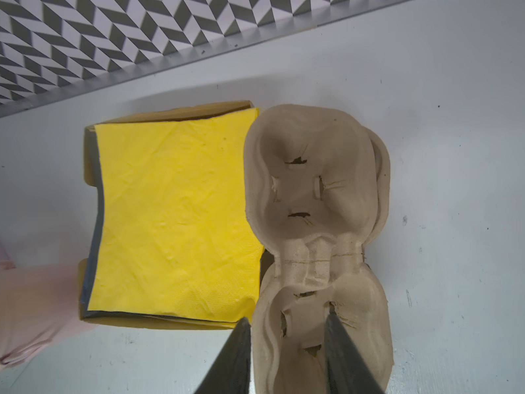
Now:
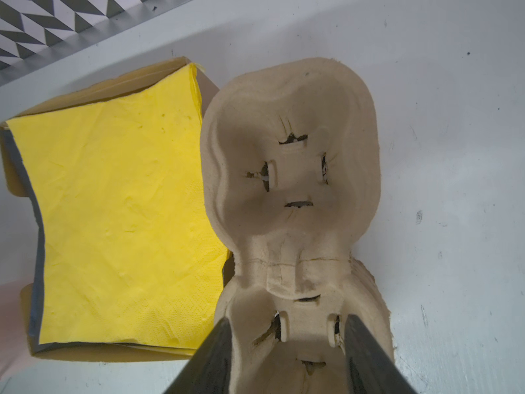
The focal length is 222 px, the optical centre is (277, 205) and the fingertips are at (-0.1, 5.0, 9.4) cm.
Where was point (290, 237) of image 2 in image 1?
[324, 239]
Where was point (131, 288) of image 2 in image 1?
[176, 270]
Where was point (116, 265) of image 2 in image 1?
[165, 250]
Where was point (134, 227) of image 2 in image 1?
[186, 220]
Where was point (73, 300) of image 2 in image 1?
[122, 276]
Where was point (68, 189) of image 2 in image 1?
[133, 184]
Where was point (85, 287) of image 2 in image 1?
[134, 266]
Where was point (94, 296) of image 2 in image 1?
[141, 274]
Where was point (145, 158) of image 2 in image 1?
[204, 169]
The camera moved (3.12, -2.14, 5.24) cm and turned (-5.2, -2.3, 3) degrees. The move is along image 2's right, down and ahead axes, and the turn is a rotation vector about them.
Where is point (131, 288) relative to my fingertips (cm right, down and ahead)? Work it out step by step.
Same point in image 1: (176, 270)
Lens distortion: small
With the camera's turn undone = (176, 270) rotated by (5.2, 2.3, -3) degrees = (192, 252)
Shift in x = 192 − 131 = 61 px
Pixels from centre = 192 − 277 = -85 px
Depth = (focal length × move right − pixels from centre × move ahead) / shift = (222 × 3.12 − (-85) × 5.24) / 61 = (692.64 − (-445.4)) / 61 = 1138.04 / 61 = 18.7 cm
Right of the camera ≈ -12.4 cm
Down from the camera ≈ 6.6 cm
Offset = (right, down, depth) − fingertips = (-12.4, 6.6, 18.7) − (-0.1, 5.0, 9.4) = (-12.3, 1.6, 9.3) cm
Between the fingers? no
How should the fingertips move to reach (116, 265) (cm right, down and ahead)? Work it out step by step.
Same point in image 1: (165, 250)
Lens distortion: small
With the camera's turn undone = (165, 250) rotated by (5.2, 2.3, -3) degrees = (179, 234)
Shift in x = 179 − 116 = 63 px
Pixels from centre = 179 − 277 = -98 px
Depth = (focal length × move right − pixels from centre × move ahead) / shift = (222 × 3.12 − (-98) × 5.24) / 63 = (692.64 − (-513.52)) / 63 = 1206.16 / 63 = 19.1 cm
Right of the camera ≈ -14.0 cm
Down from the camera ≈ 4.9 cm
Offset = (right, down, depth) − fingertips = (-14.0, 4.9, 19.1) − (-0.1, 5.0, 9.4) = (-13.9, -0.1, 9.7) cm
Between the fingers? no
